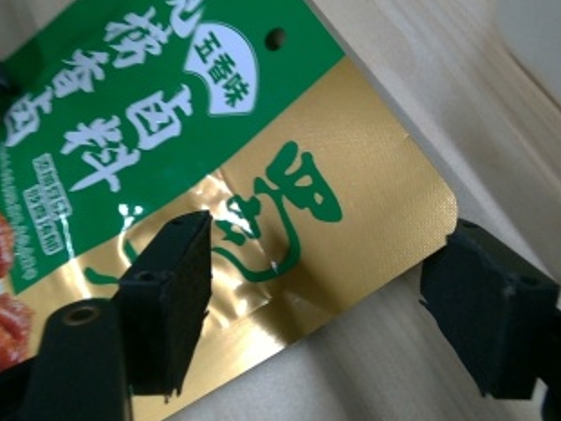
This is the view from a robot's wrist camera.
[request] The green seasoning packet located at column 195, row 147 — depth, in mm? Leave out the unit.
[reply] 130
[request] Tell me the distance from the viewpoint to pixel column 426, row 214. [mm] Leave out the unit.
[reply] 99
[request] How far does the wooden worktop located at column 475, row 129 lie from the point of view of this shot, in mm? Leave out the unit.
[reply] 115
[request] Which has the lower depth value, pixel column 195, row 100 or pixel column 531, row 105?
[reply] pixel column 531, row 105
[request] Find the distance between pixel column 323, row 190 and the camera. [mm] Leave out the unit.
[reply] 110
